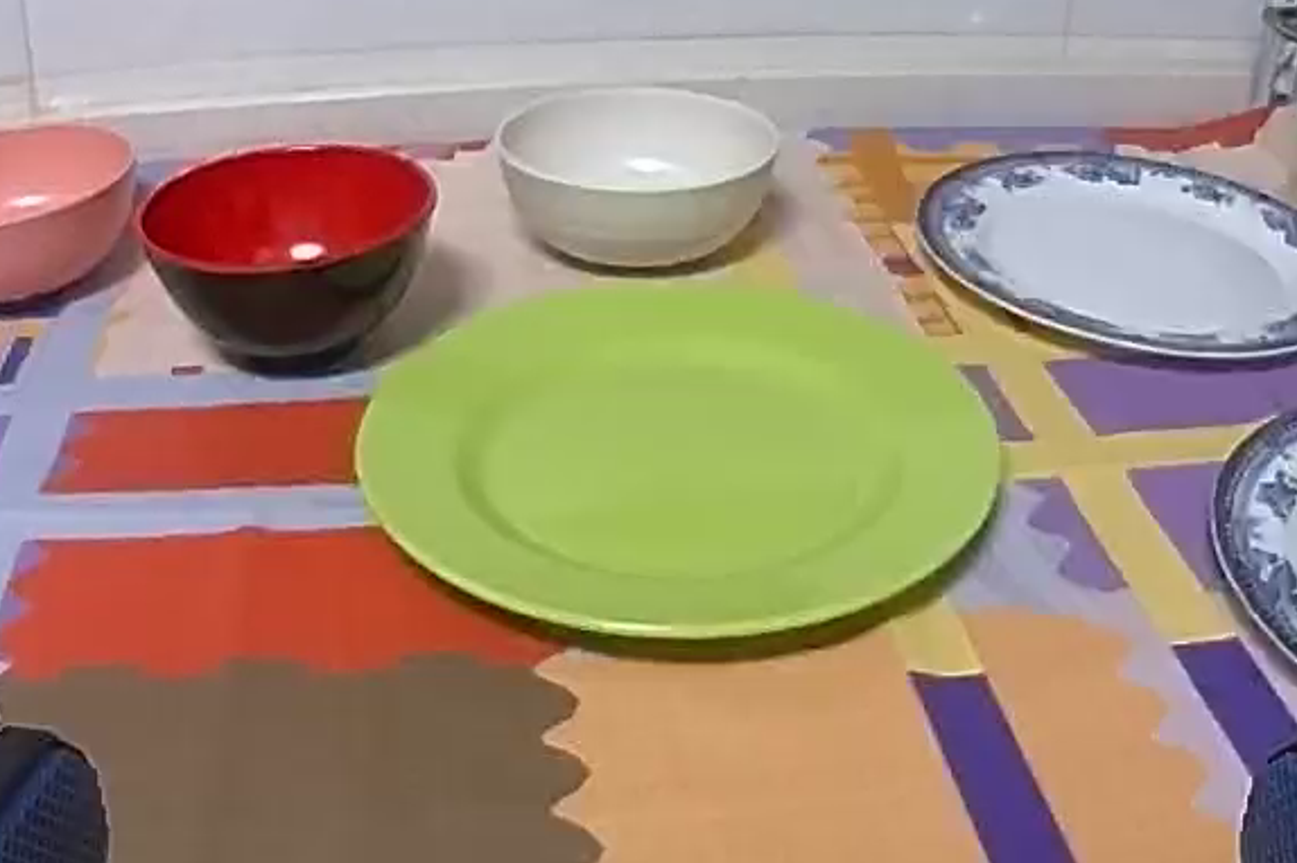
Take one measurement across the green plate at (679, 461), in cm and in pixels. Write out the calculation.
True span: about 21.9 cm
Edge pixels: (355, 465), (1006, 465)
Apparent span = 1006 - 355 = 651 px
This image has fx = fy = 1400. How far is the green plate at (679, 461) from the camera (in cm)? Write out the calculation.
Depth = focal length * true span / apparent span = 1400 * 21.9 / 651 = 47.1 cm
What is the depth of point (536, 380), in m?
0.521
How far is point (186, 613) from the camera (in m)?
0.411
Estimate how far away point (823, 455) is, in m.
0.487
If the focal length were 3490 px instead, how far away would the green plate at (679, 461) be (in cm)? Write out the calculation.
Depth = focal length * true span / apparent span = 3490 * 21.9 / 651 = 117.4 cm
